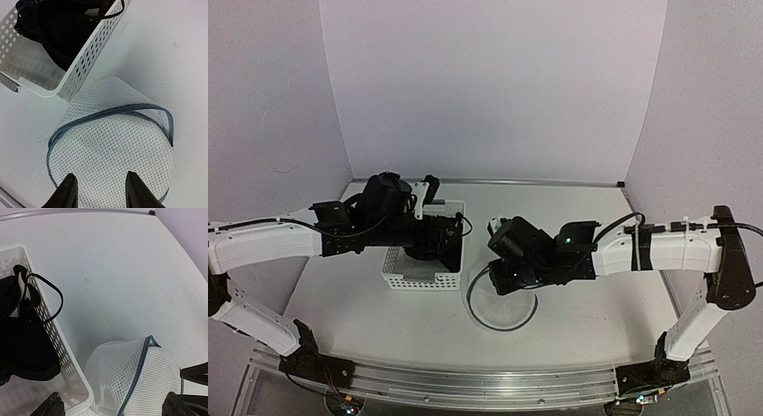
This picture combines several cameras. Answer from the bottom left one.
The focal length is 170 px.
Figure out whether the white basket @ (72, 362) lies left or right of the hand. My answer: left.
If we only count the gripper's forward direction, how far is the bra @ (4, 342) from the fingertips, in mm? 85 mm in the pointing direction.
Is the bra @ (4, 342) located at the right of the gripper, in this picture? no
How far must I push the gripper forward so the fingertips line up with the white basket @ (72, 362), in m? 0.106 m or so.
